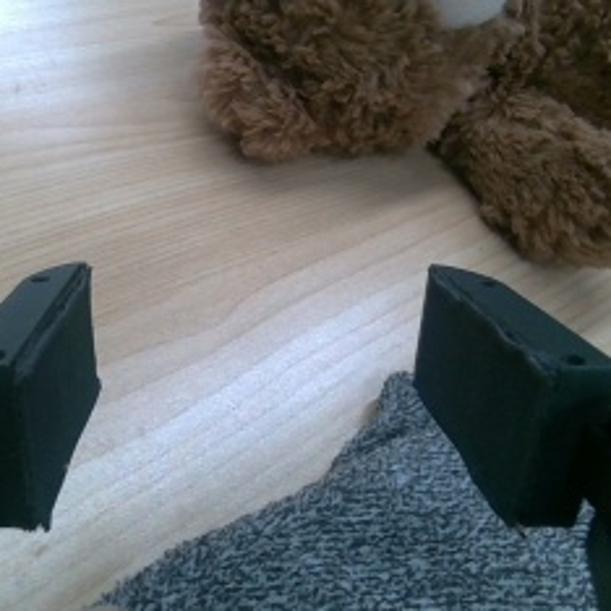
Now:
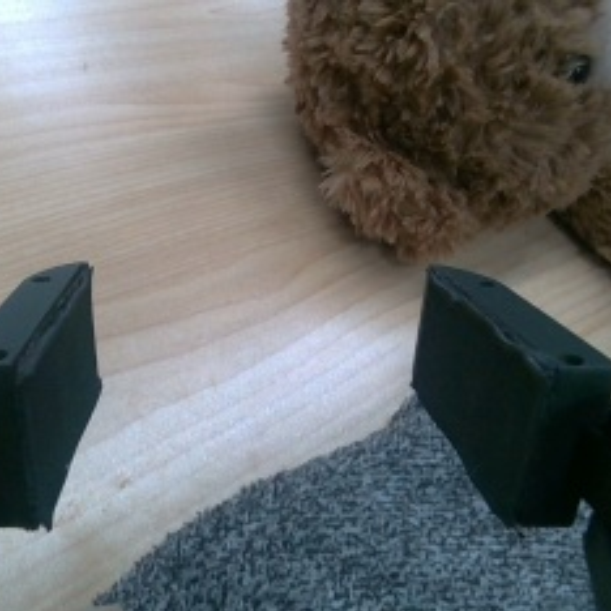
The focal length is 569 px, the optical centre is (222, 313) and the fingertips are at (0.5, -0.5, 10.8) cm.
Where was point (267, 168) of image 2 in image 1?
[208, 191]
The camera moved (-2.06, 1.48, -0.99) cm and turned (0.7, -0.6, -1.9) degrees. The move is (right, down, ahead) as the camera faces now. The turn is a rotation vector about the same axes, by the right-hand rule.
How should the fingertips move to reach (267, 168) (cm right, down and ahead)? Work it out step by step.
Same point in image 1: (208, 191)
Lens distortion: small
With the camera's turn undone = (208, 191) rotated by (-0.7, 0.6, 1.9) degrees = (218, 198)
Disparity in x = 218 − 267 = -49 px
Pixels from centre = 218 − 222 = -4 px
Depth = (focal length × move right − pixels from centre × move ahead) / disparity = (569 × (-2.06) − (-4) × (-0.99)) / (-49) = (-1172.14 − 3.96) / (-49) = -1176.1 / (-49) = 24.0 cm
Right of the camera = (x − centre x) × depth / focal length = (267 − 222) × 24.0 / 569 = 1.9 cm
Down from the camera = (y − centre y) × depth / focal length = (168 − 313) × 24.0 / 569 = -6.1 cm
Offset = (right, down, depth) − fingertips = (1.9, -6.1, 24.0) − (0.5, -0.5, 10.8) = (1.4, -5.6, 13.2) cm
Between the fingers? no
